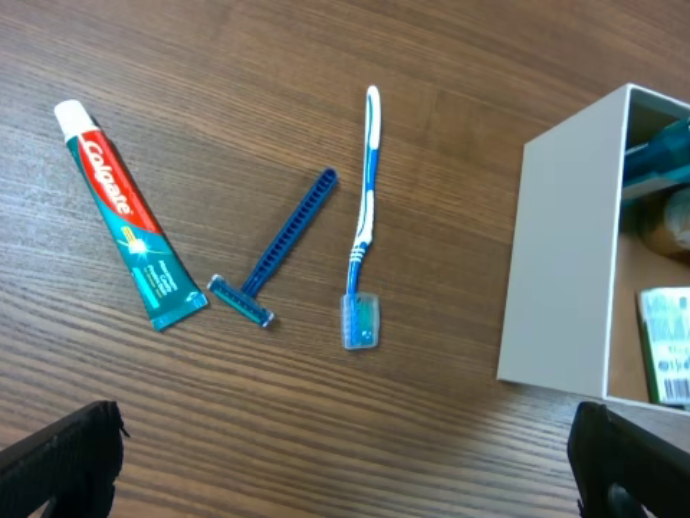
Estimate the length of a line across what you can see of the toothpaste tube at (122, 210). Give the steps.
Real span ~ 14.7 cm
Edge pixels: (61, 102), (183, 317)
Span in the image = sqrt((183 - 61)**2 + (317 - 102)**2) = 247 px
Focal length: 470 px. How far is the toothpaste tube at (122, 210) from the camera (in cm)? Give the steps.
Distance = focal length * real span / span in the image = 470 * 14.7 / 247 = 28.0 cm
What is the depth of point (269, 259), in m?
0.301
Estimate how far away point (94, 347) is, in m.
0.274
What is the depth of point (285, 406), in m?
0.297
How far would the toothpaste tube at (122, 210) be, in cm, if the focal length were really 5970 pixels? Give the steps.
Distance = focal length * real span / span in the image = 5970 * 14.7 / 247 = 355.3 cm
